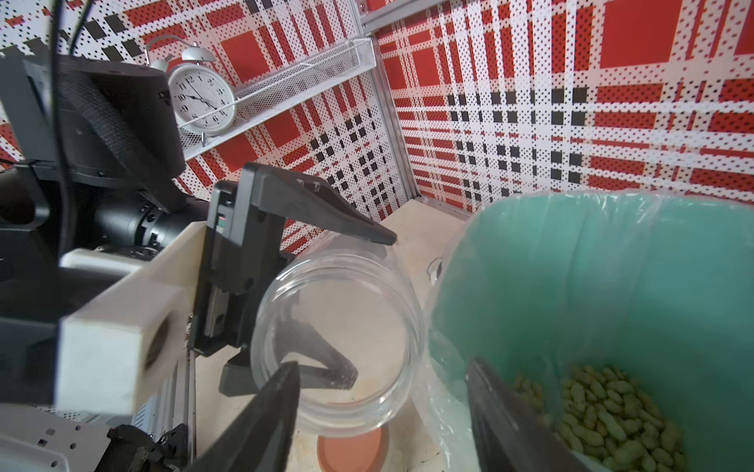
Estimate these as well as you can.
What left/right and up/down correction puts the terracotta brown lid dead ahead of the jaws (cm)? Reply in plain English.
2.3 centimetres left and 23.9 centimetres down should do it.
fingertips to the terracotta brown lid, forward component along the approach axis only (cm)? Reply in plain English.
Something like 9.3 centimetres.
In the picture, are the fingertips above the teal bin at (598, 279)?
No.
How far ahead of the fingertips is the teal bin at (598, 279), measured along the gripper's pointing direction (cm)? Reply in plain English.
16.7 centimetres from the fingertips.
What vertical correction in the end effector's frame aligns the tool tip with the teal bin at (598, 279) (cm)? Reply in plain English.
For the arm to point straight at the teal bin at (598, 279), its up/down shift in the gripper frame is 7.7 centimetres down.
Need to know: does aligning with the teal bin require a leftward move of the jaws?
No.
